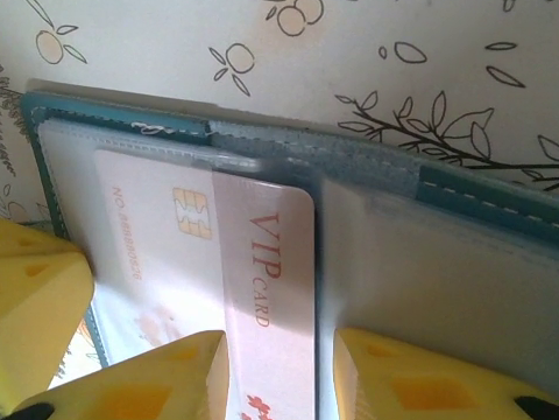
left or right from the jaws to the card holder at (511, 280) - Right.
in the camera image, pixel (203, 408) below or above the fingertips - Below.
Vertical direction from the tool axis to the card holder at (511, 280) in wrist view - Up.
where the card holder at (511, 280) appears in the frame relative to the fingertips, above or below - Above.
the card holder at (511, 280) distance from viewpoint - 7.0 cm.
